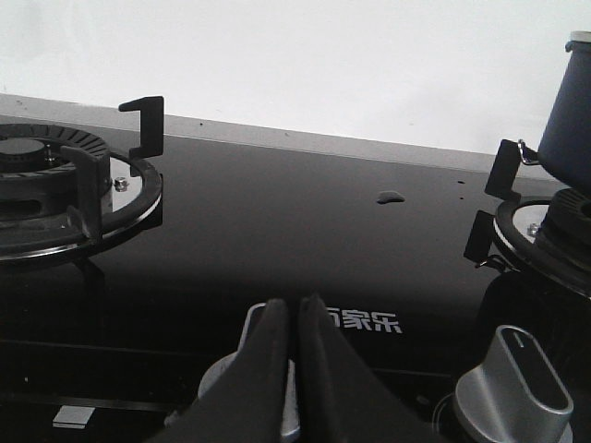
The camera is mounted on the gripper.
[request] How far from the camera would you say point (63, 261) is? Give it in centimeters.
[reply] Around 26 centimeters
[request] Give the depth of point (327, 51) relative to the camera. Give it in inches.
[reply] Around 21 inches
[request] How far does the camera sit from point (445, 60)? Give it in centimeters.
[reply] Around 53 centimeters
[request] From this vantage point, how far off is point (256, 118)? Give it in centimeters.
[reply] Around 55 centimeters
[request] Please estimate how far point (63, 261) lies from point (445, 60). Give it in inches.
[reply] Around 18 inches
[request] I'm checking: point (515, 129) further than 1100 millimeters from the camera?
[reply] No
